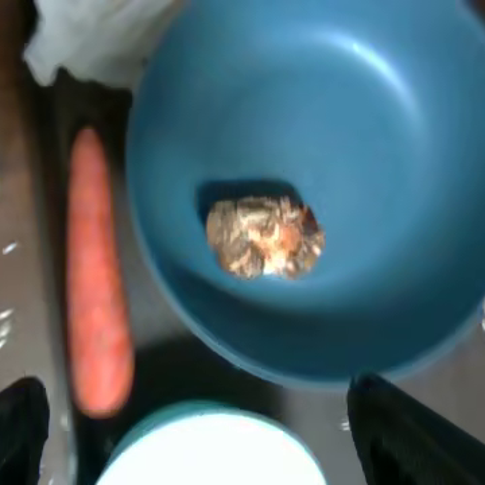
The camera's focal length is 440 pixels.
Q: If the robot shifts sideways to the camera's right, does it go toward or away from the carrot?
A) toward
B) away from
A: B
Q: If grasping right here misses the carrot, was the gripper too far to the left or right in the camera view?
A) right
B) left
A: A
